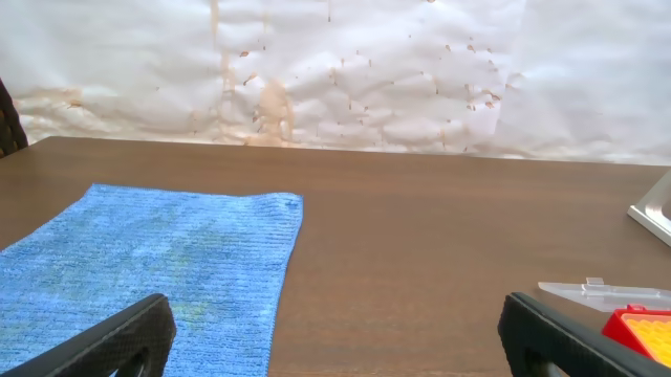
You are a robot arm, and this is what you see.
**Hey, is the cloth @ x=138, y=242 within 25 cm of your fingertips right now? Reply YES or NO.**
NO

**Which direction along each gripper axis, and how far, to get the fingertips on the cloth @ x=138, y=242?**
left 22.8 cm, then down 14.8 cm, then forward 22.7 cm

